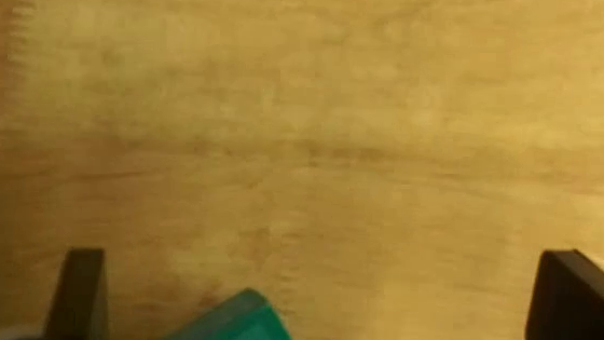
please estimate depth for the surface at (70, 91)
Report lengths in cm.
21.8 cm.

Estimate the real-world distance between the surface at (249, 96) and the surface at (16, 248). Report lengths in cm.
8.0 cm.

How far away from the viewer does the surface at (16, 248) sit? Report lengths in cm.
21.2 cm.

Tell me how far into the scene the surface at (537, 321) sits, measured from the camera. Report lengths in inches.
6.6 in.

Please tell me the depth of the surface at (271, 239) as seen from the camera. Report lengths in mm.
234 mm.

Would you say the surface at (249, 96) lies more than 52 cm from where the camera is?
No.

